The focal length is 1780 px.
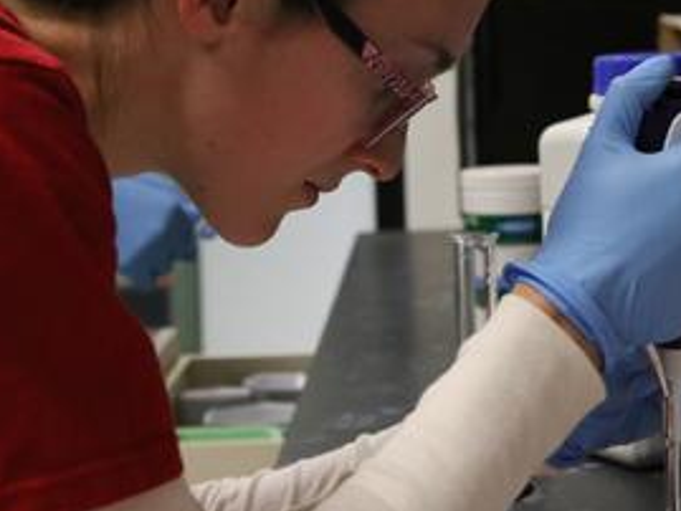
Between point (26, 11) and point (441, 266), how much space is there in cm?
184

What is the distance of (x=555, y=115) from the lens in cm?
304

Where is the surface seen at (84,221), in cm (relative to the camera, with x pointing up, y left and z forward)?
(2, 12, 84)

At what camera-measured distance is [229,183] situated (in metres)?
1.07

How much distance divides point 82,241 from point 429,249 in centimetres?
229

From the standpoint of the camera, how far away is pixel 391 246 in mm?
3191

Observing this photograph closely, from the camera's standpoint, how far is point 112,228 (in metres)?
0.87

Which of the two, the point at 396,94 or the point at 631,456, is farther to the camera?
the point at 631,456

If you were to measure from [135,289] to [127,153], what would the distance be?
2.34 meters

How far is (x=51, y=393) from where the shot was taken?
0.81 meters

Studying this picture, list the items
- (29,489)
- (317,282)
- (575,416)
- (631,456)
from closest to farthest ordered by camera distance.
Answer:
(29,489) → (575,416) → (631,456) → (317,282)

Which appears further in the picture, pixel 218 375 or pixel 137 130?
pixel 218 375

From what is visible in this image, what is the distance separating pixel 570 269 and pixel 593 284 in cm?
2

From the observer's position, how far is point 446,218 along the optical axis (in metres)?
3.74

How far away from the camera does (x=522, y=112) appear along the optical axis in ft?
9.91

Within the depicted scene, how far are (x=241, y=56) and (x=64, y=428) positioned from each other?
0.28 m

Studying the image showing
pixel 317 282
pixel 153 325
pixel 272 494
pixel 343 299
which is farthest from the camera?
pixel 317 282

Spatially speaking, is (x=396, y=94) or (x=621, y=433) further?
(x=621, y=433)

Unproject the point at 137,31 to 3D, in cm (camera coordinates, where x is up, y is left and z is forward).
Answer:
(13, 11, 102)

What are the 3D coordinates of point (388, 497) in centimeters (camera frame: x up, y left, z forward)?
(-13, -3, 95)

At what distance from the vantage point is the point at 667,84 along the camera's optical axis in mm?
1132

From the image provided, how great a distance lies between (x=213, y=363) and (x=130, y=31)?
6.35ft

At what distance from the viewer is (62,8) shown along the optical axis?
1035 mm
